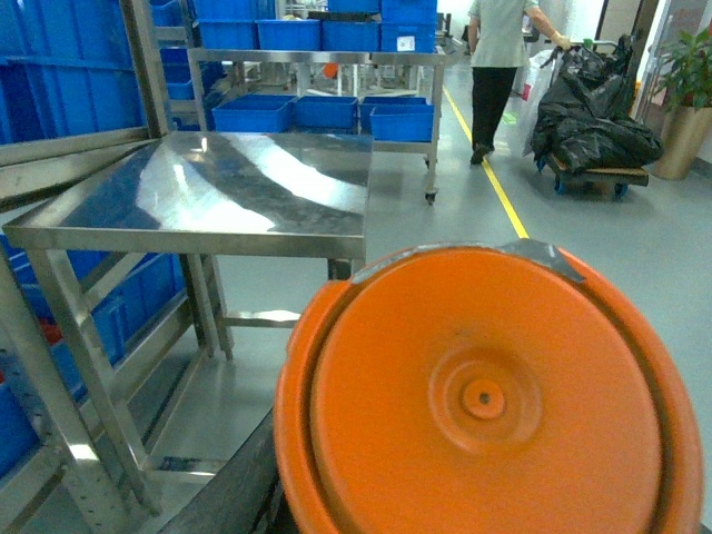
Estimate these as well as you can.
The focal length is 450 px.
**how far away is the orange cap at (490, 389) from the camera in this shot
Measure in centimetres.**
roughly 7.5 centimetres

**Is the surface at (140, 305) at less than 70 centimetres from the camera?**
no

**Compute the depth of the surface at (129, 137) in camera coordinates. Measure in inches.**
roughly 42.1 inches

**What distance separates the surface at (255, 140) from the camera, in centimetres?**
roughly 112.2 centimetres

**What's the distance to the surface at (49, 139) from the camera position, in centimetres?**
roughly 83.1 centimetres

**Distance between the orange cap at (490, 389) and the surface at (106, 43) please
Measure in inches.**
roughly 48.4 inches

